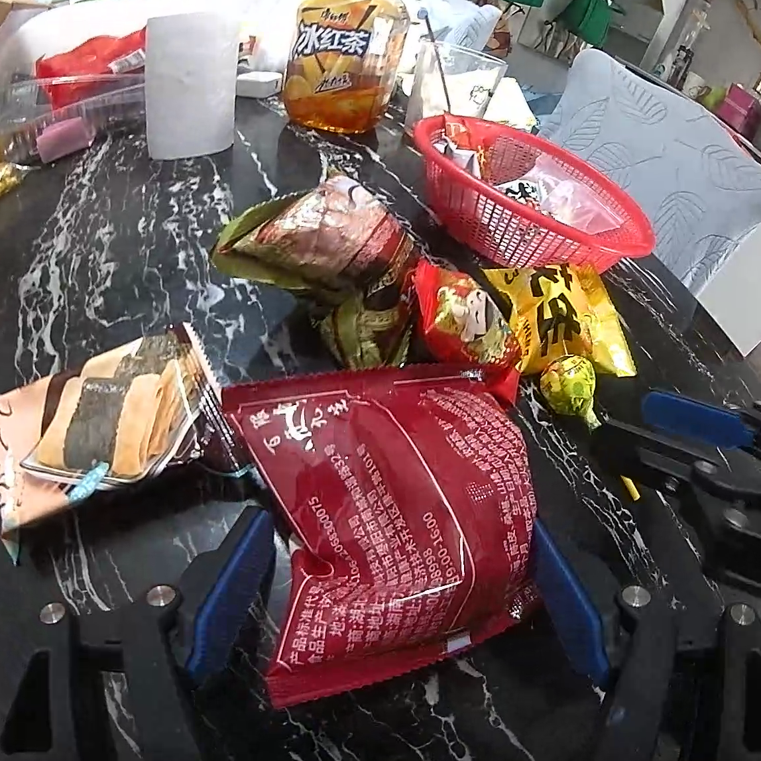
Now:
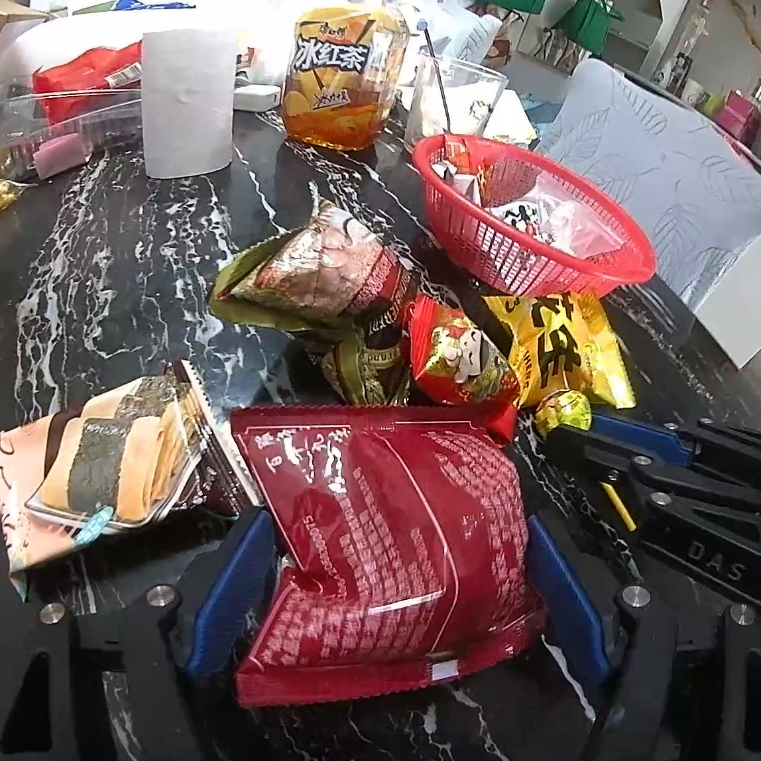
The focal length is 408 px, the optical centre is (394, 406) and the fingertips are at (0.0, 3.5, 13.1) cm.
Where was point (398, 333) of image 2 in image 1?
[396, 296]
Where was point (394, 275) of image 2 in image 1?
[396, 239]
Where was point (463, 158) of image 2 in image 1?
[463, 137]
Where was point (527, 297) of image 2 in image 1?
[527, 268]
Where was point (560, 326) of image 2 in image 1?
[559, 294]
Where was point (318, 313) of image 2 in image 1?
[318, 271]
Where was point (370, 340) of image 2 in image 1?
[368, 302]
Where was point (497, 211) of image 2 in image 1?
[497, 187]
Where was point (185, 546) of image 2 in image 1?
[183, 506]
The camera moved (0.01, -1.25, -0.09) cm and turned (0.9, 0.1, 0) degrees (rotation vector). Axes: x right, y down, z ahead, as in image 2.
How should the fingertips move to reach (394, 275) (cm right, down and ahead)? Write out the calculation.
In image 1: (396, 239)
Lens distortion: too large to triangulate
Depth ≈ 15.1 cm
Right of the camera ≈ 0.0 cm
Down from the camera ≈ -5.0 cm
Offset = (right, down, depth) − fingertips = (0.0, -5.0, 15.1) − (0.0, 3.5, 13.1) = (0.0, -8.5, 2.0) cm
Between the fingers? no
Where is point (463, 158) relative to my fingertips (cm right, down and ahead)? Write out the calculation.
In image 1: (463, 137)
Lens distortion: too large to triangulate
Depth ≈ 24.9 cm
Right of the camera ≈ 4.9 cm
Down from the camera ≈ -17.7 cm
Offset = (right, down, depth) − fingertips = (4.9, -17.7, 24.9) − (0.0, 3.5, 13.1) = (4.9, -21.2, 11.8) cm
Between the fingers? no
